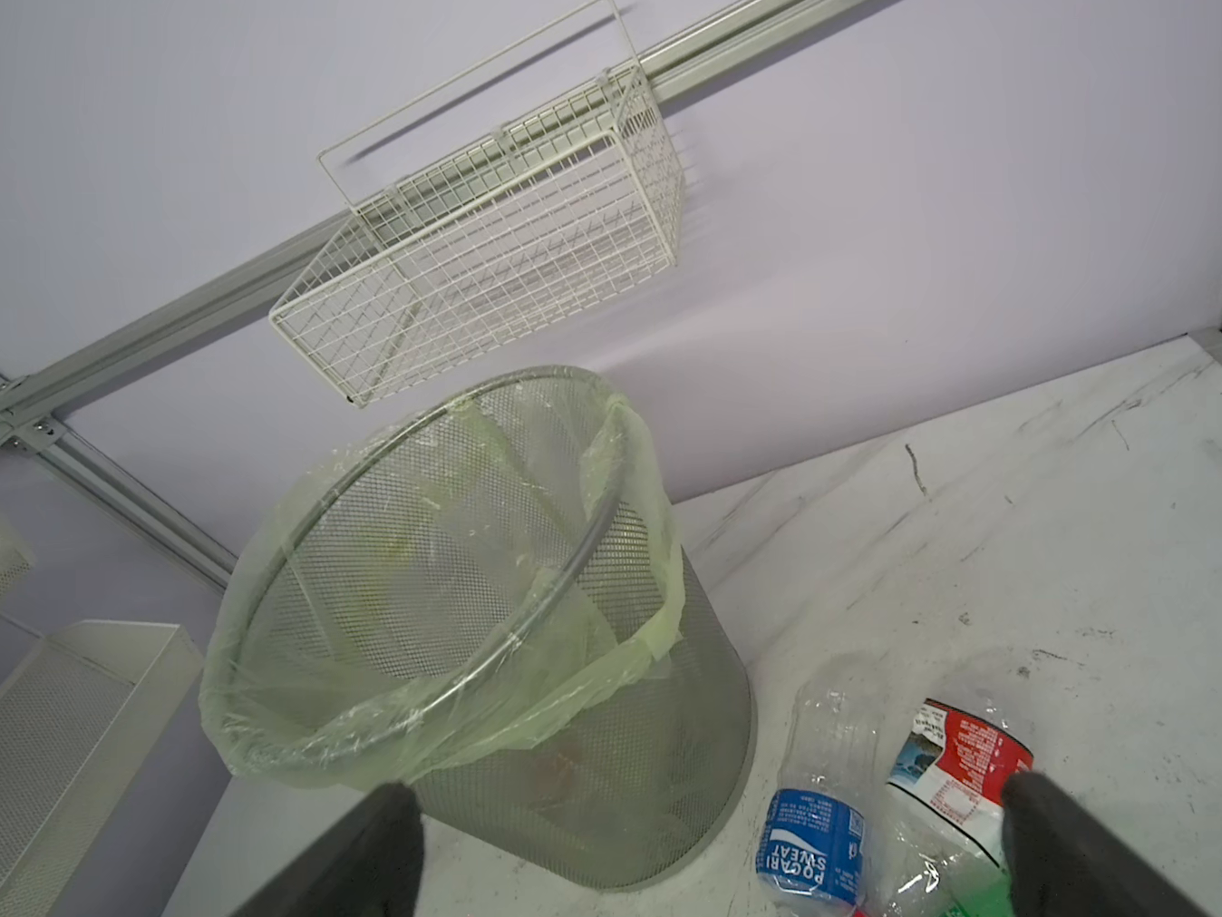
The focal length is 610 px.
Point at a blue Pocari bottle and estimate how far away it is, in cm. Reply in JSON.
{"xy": [813, 832], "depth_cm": 37.3}
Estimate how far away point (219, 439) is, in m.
0.69
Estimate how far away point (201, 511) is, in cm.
75.8
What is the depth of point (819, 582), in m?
0.57
